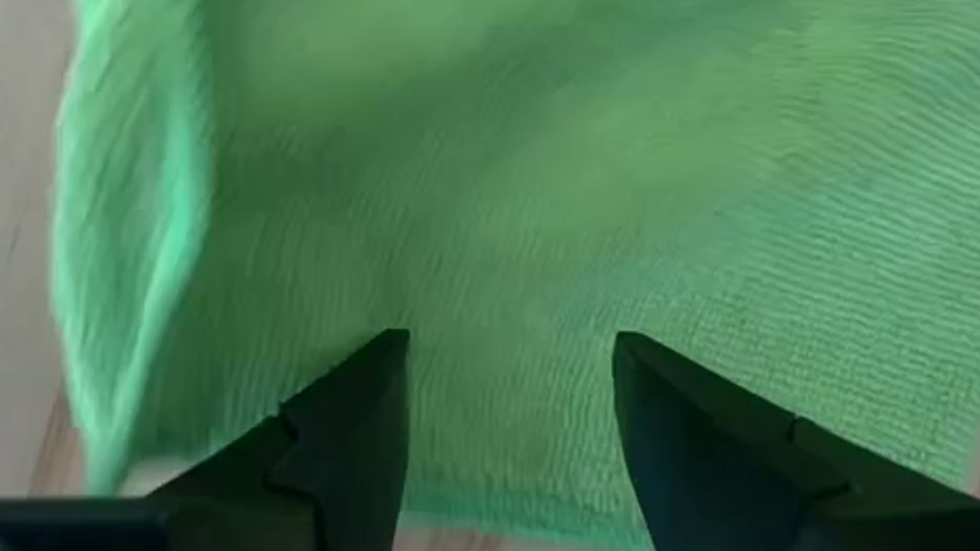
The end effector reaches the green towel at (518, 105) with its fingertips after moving 0.1 in right, 1.4 in up and 1.0 in forward.
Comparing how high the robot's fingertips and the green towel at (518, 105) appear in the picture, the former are lower.
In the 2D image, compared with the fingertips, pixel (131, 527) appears lower.
